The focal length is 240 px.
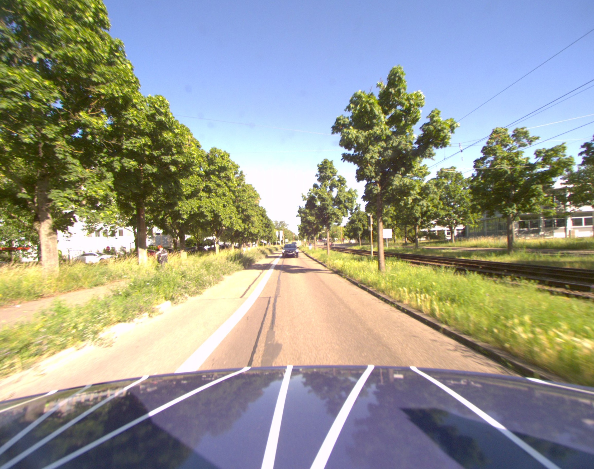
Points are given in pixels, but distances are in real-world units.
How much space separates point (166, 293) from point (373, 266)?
9.07 meters

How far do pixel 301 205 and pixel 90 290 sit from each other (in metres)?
28.7

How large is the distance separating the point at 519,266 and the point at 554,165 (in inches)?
247

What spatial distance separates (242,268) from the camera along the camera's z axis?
1437 cm

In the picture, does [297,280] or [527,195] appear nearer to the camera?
[297,280]

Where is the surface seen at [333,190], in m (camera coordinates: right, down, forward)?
(3.42, -4.14, 23.08)

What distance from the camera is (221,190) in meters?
20.0

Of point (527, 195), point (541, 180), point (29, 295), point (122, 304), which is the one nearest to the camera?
point (122, 304)

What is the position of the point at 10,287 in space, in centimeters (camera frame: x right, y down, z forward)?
(-884, 164, 706)

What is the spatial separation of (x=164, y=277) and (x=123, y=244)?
2729 inches

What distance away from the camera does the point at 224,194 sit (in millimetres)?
20611

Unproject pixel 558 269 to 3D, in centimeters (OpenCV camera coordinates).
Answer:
(1235, 170, 1167)

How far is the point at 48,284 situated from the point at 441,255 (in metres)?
25.4

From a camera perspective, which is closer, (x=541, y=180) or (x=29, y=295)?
(x=29, y=295)

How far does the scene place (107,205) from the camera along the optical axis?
973 centimetres

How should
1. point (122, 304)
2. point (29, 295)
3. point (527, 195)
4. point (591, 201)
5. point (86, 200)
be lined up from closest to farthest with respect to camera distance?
1. point (122, 304)
2. point (29, 295)
3. point (86, 200)
4. point (527, 195)
5. point (591, 201)

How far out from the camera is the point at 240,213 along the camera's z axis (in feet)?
105

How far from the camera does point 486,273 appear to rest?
11842 millimetres

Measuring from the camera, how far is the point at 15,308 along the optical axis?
20.7ft

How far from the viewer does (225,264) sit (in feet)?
39.1

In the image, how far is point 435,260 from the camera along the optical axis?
2001cm

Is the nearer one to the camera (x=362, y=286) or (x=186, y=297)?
(x=186, y=297)

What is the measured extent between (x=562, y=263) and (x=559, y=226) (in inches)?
1653
